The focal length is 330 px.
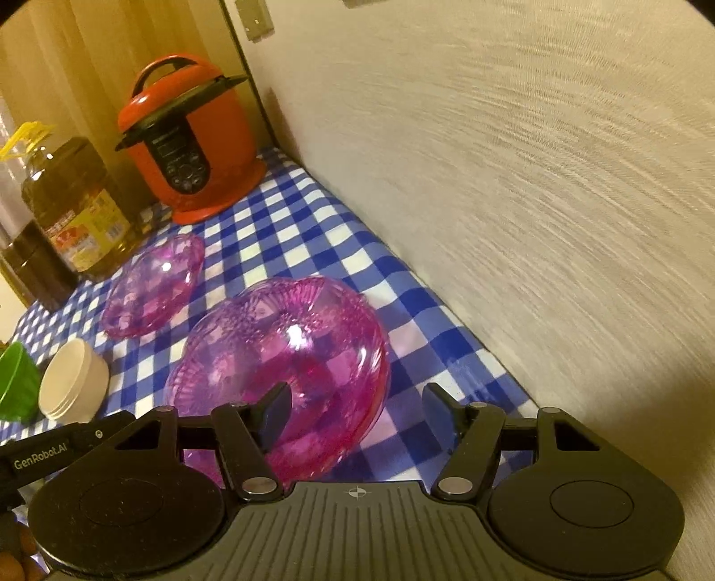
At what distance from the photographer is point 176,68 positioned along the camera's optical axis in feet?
1.355

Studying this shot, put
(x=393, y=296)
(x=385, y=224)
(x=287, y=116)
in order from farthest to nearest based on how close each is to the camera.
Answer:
(x=287, y=116) > (x=385, y=224) > (x=393, y=296)

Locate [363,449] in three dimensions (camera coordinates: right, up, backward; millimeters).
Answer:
(5, -100, -223)

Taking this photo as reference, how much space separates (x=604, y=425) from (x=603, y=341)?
6.0 centimetres

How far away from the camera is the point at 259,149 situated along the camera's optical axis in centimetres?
66.0

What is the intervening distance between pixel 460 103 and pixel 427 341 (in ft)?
0.596

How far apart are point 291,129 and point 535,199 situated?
47.0 centimetres

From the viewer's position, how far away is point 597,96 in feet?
0.240

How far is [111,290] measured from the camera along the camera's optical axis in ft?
1.541

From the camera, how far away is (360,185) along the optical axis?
13.63 inches

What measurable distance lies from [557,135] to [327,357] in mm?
220

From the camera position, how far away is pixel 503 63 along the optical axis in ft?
0.330

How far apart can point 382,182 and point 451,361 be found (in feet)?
0.554

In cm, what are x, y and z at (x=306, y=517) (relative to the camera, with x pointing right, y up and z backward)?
(-0.9, -3.6, -4.9)

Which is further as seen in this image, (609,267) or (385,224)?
(385,224)

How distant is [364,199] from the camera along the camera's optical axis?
0.357 m

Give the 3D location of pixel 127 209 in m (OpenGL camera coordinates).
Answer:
(-0.437, 0.190, -0.506)

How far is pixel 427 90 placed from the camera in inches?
6.17

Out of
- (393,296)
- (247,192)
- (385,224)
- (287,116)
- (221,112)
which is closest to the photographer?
(393,296)

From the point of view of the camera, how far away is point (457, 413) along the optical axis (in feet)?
0.307

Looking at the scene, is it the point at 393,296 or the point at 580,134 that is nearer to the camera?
the point at 580,134

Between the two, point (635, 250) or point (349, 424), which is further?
point (349, 424)

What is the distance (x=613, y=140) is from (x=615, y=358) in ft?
0.333
